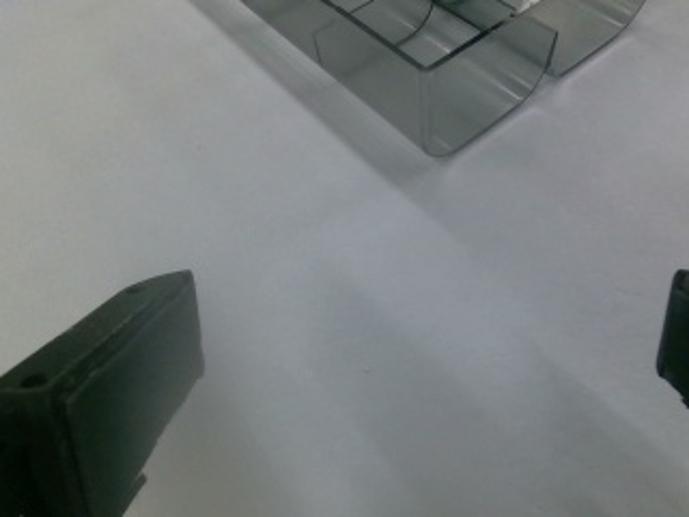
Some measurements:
| Euclidean the point at (33, 242)–the point at (571, 438) (cm) | 18.7 |
| Euclidean the point at (498, 328)–the point at (466, 401) (cm) | 2.3 |
| Euclidean the point at (571, 130)–the point at (608, 35) (cm) | 5.5 |
| nearer to lens (the point at (498, 328) / the point at (571, 130)) | point at (498, 328) |
| depth reading for the point at (571, 438) (cm) | 11.5 |
| measured depth of the point at (33, 242) (cm) | 17.7 |
| the point at (466, 401) distance to camera (cm) | 12.4 |
| camera-to-point at (608, 35) distance (cm) | 18.2 |
